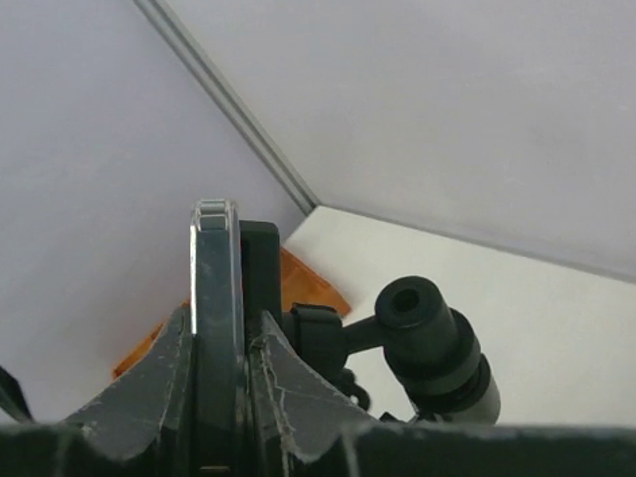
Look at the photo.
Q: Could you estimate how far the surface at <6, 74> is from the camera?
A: 30.0 inches
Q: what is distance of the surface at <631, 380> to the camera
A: 21.0 inches
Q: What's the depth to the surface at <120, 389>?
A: 3.4 inches
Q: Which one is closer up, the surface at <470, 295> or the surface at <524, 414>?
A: the surface at <524, 414>
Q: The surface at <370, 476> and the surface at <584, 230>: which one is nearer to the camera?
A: the surface at <370, 476>
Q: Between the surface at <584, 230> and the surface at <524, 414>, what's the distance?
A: 7.5 inches
